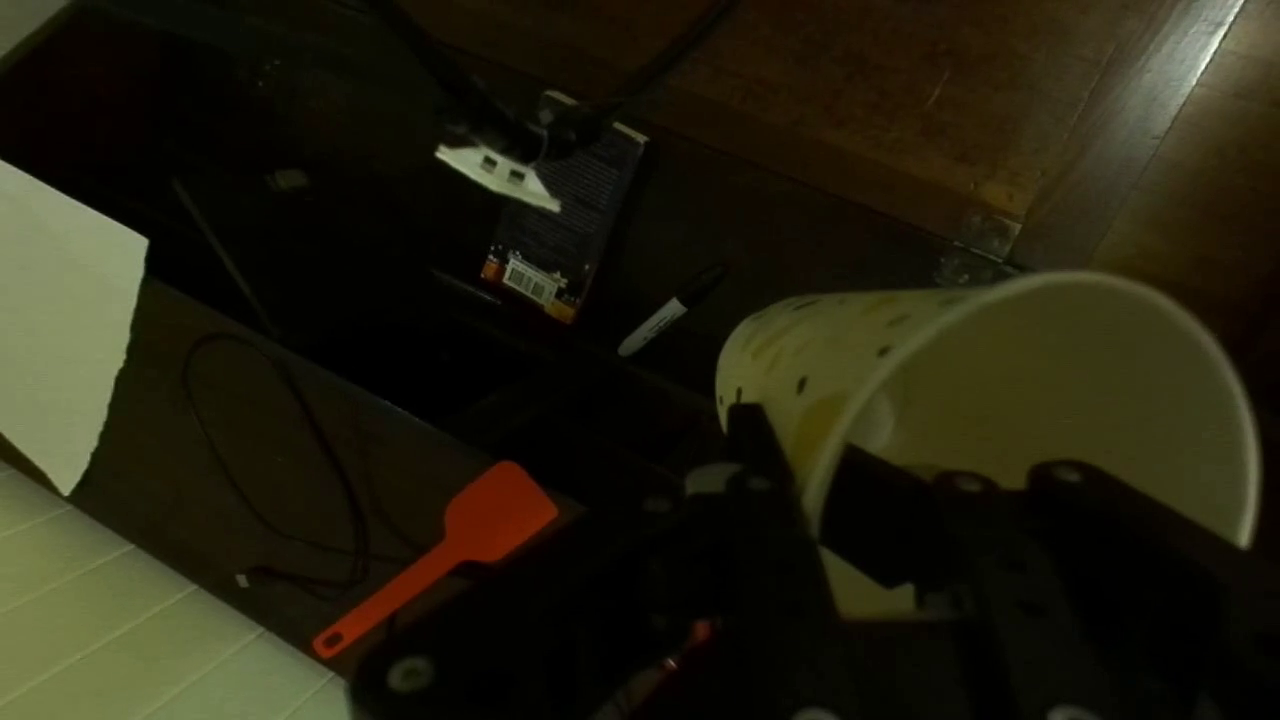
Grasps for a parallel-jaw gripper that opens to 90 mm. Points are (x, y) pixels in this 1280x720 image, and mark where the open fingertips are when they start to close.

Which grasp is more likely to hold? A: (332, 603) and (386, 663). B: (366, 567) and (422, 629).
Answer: B

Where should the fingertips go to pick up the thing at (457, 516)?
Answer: [[364, 574], [434, 617]]

